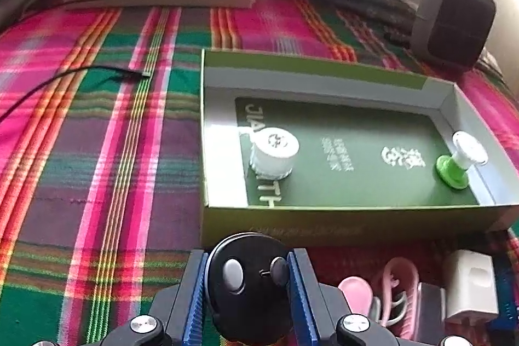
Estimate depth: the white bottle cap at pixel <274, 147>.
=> 19.6 cm
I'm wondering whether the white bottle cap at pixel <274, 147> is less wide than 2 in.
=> yes
